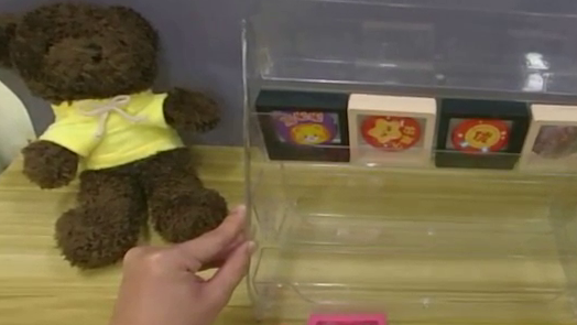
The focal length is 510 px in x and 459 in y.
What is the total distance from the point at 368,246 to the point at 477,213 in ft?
0.439

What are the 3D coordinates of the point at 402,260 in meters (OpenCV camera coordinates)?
(0.116, 0.114, 0.527)

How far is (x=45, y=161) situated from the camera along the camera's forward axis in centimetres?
57.2

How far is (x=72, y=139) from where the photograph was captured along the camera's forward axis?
592 mm

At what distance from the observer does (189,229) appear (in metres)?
0.548

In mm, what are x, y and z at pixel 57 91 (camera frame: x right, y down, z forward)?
(-211, -75, 571)

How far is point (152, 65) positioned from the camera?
0.611m

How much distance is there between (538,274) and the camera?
0.489m

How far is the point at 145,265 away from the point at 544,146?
0.321 metres

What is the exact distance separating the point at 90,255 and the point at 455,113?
36.5 centimetres

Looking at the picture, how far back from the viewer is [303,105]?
426 mm

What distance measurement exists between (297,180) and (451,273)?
8.52 inches

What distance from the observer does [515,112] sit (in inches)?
15.27

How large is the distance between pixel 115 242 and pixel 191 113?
0.161 m

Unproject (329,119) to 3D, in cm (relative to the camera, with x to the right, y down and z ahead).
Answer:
(3.3, -3.9, 42.6)

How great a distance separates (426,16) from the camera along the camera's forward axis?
19.23 inches

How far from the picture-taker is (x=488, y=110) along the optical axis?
1.282 feet

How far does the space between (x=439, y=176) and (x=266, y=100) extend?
0.846 feet
